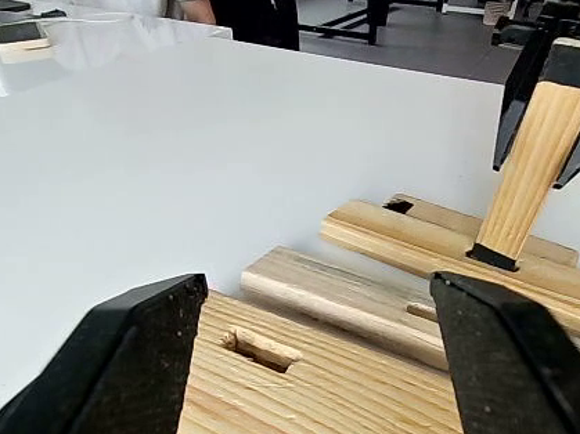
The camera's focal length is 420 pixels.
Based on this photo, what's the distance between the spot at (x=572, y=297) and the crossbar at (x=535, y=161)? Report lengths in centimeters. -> 8.2
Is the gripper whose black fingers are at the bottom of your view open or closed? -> It is open.
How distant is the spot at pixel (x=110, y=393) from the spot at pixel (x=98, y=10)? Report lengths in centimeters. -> 115.7
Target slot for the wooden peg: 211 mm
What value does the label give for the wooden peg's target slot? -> The label gives 211 mm for the wooden peg's target slot.
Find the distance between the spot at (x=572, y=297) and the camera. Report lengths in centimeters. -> 23.0
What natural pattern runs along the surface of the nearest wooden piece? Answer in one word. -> Grain
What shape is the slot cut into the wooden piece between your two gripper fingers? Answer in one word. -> Rectangular
